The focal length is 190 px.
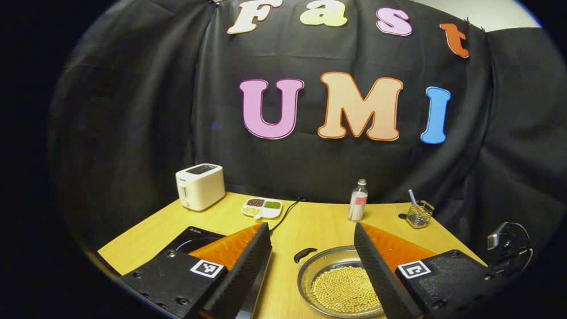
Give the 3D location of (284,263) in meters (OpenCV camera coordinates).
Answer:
(-0.010, 0.319, 0.421)

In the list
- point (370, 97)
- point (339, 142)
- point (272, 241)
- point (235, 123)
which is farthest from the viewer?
point (235, 123)

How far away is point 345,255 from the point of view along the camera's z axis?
1.189ft

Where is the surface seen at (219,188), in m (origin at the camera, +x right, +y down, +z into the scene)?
(-0.288, 0.148, 0.774)

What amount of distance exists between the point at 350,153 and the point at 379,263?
68.0 cm

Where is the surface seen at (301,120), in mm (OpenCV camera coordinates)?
(75, -183, 741)

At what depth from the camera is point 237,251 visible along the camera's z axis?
0.109 meters

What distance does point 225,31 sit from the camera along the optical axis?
744mm

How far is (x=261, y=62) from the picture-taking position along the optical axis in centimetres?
73.7

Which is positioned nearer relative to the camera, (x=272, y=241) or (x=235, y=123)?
(x=272, y=241)

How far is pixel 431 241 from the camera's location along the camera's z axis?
1.335 feet

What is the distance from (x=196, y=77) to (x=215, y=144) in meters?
0.437

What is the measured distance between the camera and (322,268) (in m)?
0.341

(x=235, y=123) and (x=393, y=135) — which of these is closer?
(x=393, y=135)

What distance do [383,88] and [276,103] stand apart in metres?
0.462

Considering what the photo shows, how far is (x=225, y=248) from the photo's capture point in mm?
110

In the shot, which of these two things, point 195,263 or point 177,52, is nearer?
point 195,263

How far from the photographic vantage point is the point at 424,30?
446 mm

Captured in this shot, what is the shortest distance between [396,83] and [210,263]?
80.6 centimetres

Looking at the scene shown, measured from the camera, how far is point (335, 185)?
77.4 centimetres

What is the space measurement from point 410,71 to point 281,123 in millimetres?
636

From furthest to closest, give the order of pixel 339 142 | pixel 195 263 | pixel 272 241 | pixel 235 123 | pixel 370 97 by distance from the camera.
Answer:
pixel 235 123 → pixel 339 142 → pixel 370 97 → pixel 272 241 → pixel 195 263

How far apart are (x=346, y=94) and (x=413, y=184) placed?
570mm
